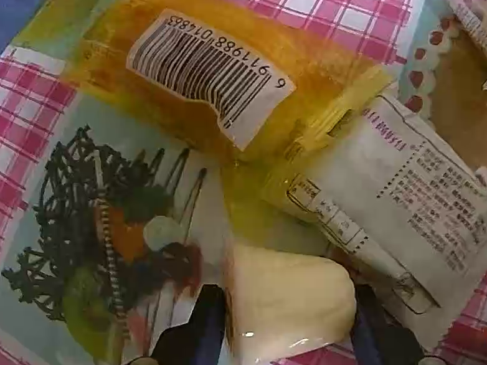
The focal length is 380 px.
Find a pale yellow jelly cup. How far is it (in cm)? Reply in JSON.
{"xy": [291, 304], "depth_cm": 10.1}
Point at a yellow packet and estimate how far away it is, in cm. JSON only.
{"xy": [222, 75], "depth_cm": 12.6}
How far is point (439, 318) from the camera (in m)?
0.112
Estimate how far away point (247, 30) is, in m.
0.130
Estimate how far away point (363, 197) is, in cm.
11.9
